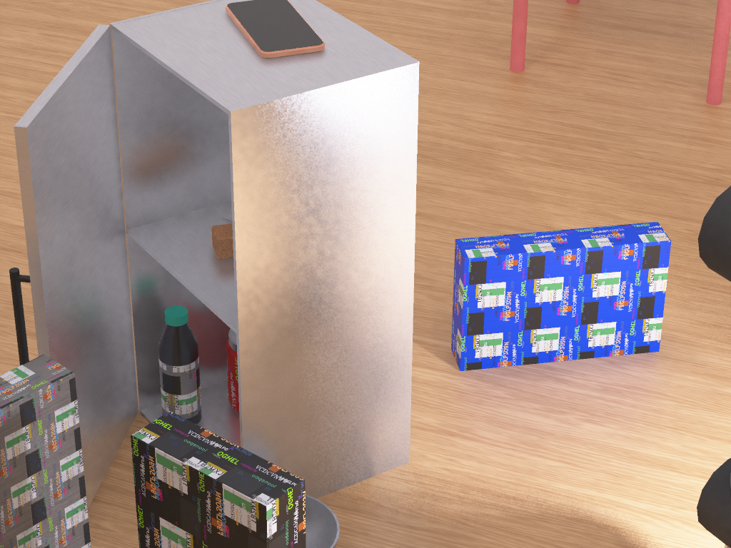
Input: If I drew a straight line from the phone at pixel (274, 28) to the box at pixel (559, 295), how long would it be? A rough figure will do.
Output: 0.6 m
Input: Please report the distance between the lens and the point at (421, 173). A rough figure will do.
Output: 2.9 m
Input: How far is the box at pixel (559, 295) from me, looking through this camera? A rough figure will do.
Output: 2.4 m
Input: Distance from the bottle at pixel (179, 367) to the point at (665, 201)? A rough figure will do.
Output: 1.0 m
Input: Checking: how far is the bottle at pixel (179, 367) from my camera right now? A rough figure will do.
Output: 2.2 m
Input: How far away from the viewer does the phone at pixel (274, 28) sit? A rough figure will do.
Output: 2.0 m
